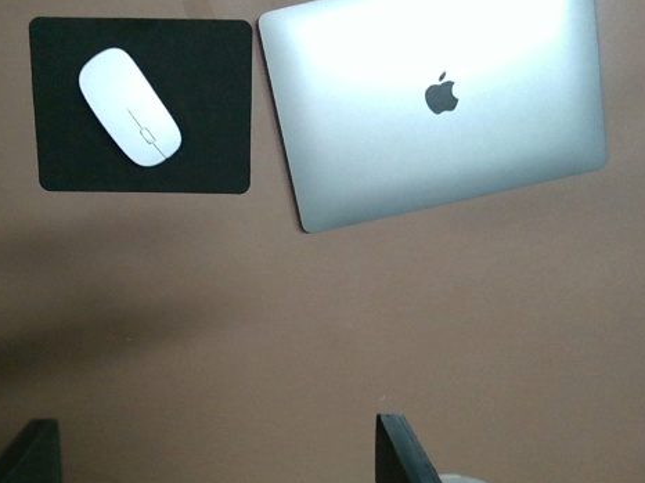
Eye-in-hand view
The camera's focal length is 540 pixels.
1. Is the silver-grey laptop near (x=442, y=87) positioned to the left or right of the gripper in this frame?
Right.
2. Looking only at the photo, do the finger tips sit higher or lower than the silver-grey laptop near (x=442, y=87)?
Lower.
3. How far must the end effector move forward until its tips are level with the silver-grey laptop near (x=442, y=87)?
Roughly 35.0 cm.
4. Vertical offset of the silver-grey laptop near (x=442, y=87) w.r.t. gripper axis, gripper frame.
16.1 cm up.
